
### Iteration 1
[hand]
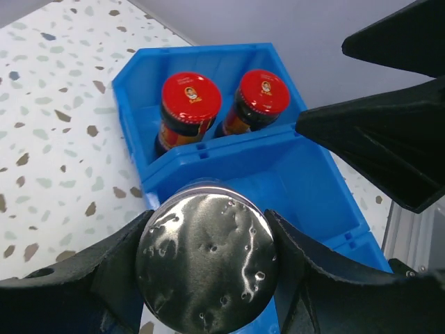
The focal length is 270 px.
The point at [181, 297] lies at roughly 10.4 cm from the camera.
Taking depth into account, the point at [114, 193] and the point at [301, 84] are 38.8 cm apart.
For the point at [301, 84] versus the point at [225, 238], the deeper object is the point at [301, 84].
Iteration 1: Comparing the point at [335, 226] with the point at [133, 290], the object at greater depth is the point at [335, 226].

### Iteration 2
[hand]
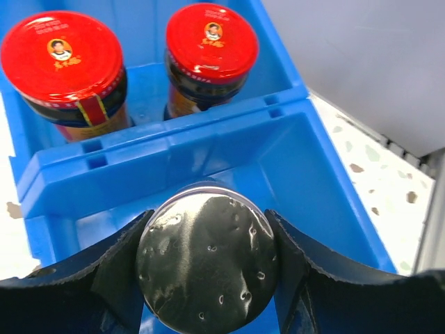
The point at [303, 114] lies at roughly 22.3 cm from the camera.
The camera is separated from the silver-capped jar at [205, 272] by 10.6 cm.
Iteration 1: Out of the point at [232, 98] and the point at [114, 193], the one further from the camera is the point at [232, 98].

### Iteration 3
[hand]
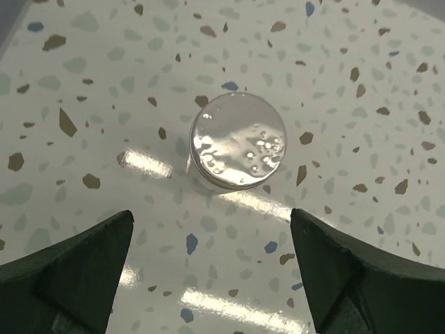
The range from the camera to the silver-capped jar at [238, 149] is 15.6 cm.
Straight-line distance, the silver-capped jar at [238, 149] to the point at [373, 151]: 25.6 cm.
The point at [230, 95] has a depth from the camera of 16.0 cm.
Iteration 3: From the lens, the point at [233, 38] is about 32.6 cm away.
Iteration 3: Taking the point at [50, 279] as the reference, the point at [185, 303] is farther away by 20.6 cm.

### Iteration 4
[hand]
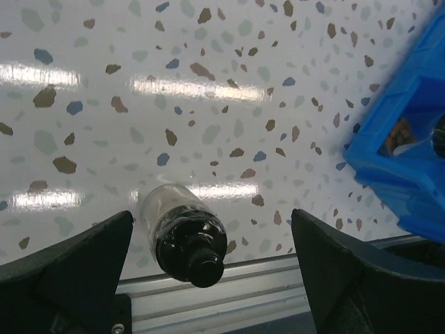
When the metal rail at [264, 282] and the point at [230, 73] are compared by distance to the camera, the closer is the point at [230, 73].

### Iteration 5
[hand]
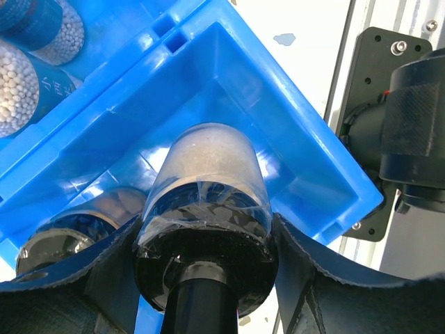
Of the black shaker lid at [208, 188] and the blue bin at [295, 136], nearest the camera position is the black shaker lid.

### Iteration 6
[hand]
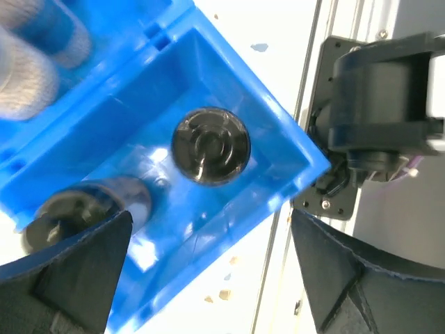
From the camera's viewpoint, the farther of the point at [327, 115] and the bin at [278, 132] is the point at [327, 115].
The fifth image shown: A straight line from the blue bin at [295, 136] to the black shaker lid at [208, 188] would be 9.2 cm long.
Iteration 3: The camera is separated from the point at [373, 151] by 33.9 cm.
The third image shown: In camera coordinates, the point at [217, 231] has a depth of 29.6 cm.
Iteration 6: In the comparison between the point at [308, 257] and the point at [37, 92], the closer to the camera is the point at [308, 257].
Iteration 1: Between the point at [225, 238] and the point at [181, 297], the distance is 2.8 cm.
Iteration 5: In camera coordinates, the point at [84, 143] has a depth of 16.2 cm.
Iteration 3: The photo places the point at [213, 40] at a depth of 32.2 cm.
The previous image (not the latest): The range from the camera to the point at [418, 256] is 28.2 cm.
